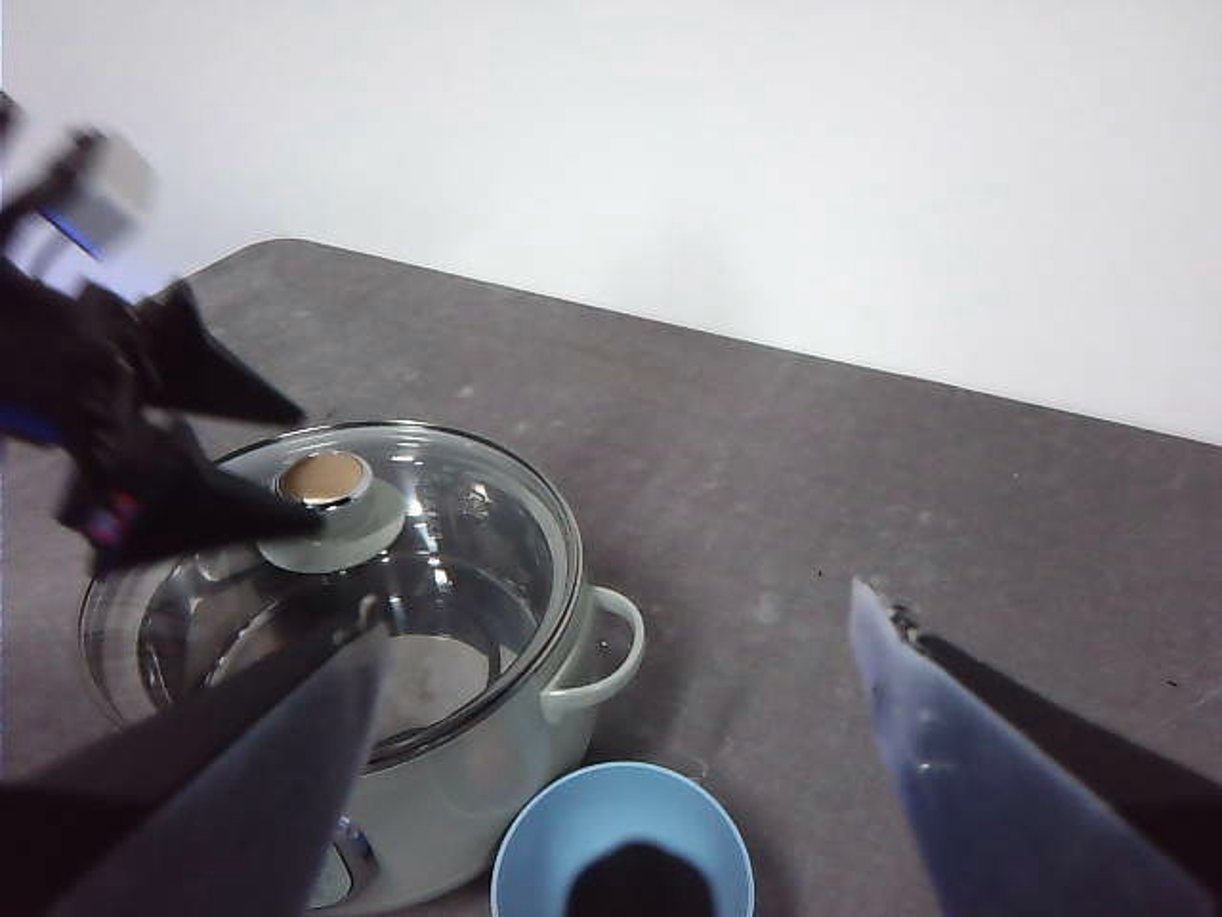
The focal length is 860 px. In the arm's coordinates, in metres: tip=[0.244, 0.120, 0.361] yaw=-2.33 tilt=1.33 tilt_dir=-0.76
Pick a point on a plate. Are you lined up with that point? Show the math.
Plate: pixel (556, 841)
Going straight down, the gripper lands: below the image
Gap right in the image ≈ -0.024 m
Gap up in the image ≈ 0.148 m
Image right, in the arm's axes = (cos(yaw), sin(yaw)) = (cos(-2.33), sin(-2.33)) = (-0.688, -0.725)
Image up, in the arm's axes = (-sin(yaw), cos(yaw)) = (0.725, -0.688)
Move = gap right · image right + gap up · image up = -0.024 · (-0.688, -0.725) + 0.148 · (0.725, -0.688) = (0.124, -0.084) m
Target = tip + move = (0.244, 0.120) + (0.124, -0.084) = (0.368, 0.036) m
Distance to move = √(0.124² + (-0.084)²) = 0.150 m
Lined up (within 0.02 m)? 0.150 ≥ 0.02, so no
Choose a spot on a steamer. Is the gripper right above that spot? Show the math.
Steamer: pixel (556, 734)
Going straight down, the gripper lands: below the image
Gap right in the image ≈ -0.025 m
Gap up in the image ≈ 0.171 m
Image right, in the arm's axes = (cos(yaw), sin(yaw)) = (cos(-2.33), sin(-2.33)) = (-0.688, -0.725)
Image up, in the arm's axes = (-sin(yaw), cos(yaw)) = (0.725, -0.688)
Move = gap right · image right + gap up · image up = -0.025 · (-0.688, -0.725) + 0.171 · (0.725, -0.688) = (0.141, -0.100) m
Target = tip + move = (0.244, 0.120) + (0.141, -0.100) = (0.385, 0.020) m
Distance to move = √(0.141² + (-0.100)²) = 0.173 m
Lined up (within 0.02 m)? 0.173 ≥ 0.02, so no
